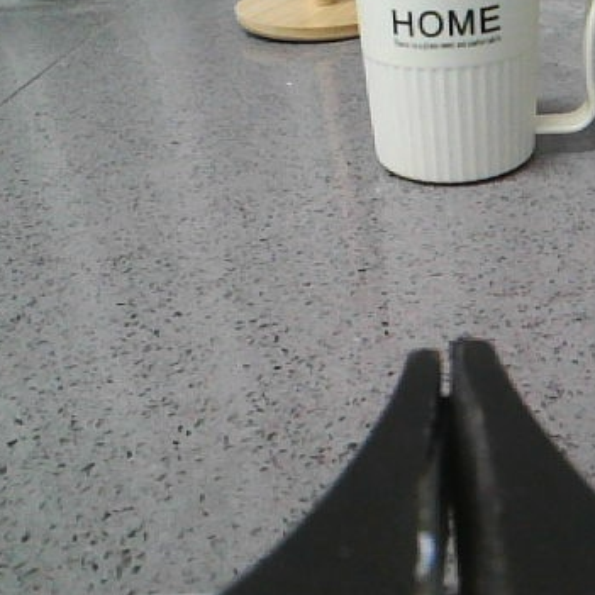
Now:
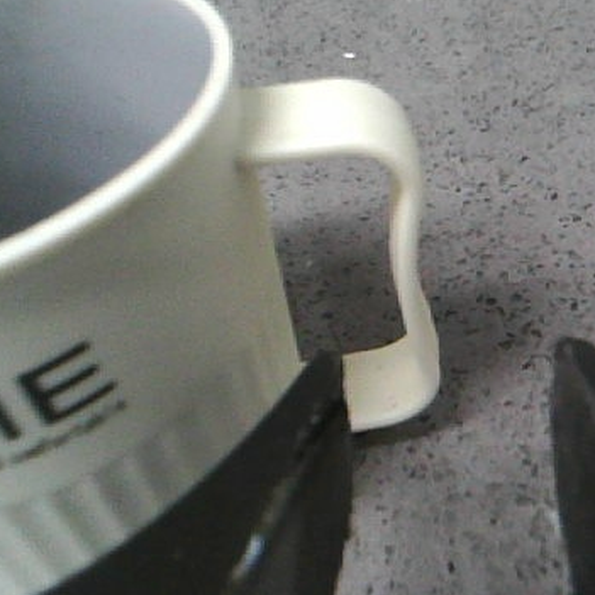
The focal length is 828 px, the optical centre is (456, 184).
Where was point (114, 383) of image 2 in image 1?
[499, 27]
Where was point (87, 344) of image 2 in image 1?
[498, 6]
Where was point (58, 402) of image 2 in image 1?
[486, 25]
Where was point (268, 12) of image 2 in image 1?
hidden
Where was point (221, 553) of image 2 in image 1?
on the gripper
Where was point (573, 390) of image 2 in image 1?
on the gripper
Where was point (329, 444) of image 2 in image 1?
on the gripper
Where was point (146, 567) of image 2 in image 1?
on the gripper
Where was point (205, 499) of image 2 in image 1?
on the gripper
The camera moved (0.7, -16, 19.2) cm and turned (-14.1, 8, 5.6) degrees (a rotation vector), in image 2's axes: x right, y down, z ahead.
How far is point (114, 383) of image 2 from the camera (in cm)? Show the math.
Match in image 1: (499, 27)
Lens distortion: small
Without the rotation = (499, 27) rotated by (14.1, -8, -5.6) degrees = (354, -198)
Disparity in y = -198 - 383 = -581 px
Pixels from centre = -198 - 184 = -382 px
Depth = (focal length * move down - pixels from centre * move ahead) / disparity = (828 * (-16) - (-382) * 19.2) / (-581) = (-13248 - (-7334.4)) / (-581) = -5913.6 / (-581) = 10.2 cm
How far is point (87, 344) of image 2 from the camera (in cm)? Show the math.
Match in image 1: (498, 6)
Lens distortion: small
Without the rotation = (498, 6) rotated by (14.1, -8, -5.6) degrees = (350, -223)
Disparity in y = -223 - 344 = -567 px
Pixels from centre = -223 - 184 = -407 px
Depth = (focal length * move down - pixels from centre * move ahead) / disparity = (828 * (-16) - (-407) * 19.2) / (-567) = (-13248 - (-7814.4)) / (-567) = -5433.6 / (-567) = 9.6 cm
